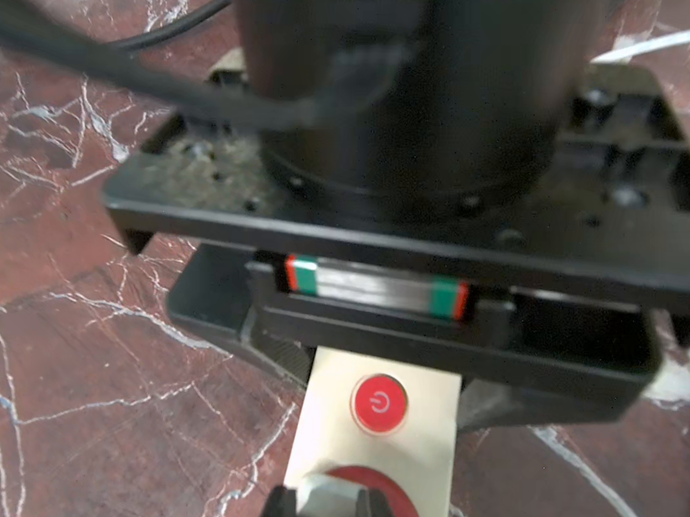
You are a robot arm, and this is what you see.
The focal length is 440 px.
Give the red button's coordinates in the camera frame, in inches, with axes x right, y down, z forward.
(0.6, 1.6, 5.2)
